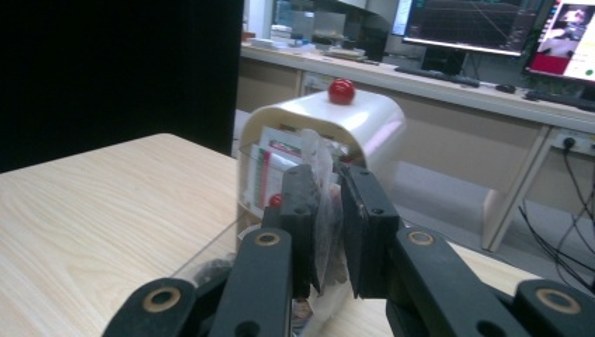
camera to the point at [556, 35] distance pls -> Close to 140.7 centimeters.
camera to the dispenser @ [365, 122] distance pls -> Close to 25.9 centimeters.
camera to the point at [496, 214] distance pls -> Close to 149.3 centimeters.
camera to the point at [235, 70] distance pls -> Close to 135.3 centimeters.
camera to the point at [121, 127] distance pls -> Close to 110.7 centimeters.
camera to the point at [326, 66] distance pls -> Close to 153.0 centimeters.
